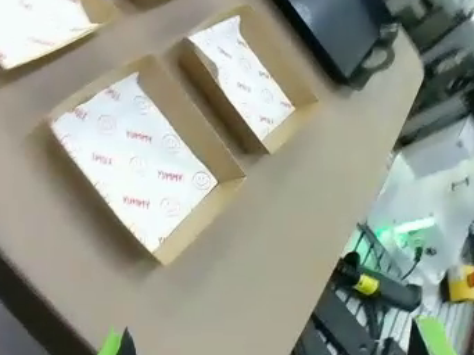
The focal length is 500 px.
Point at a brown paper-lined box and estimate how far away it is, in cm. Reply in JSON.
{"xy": [200, 67], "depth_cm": 47.7}
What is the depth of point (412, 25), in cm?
225.1
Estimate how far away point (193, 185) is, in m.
0.45
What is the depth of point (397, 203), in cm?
92.9
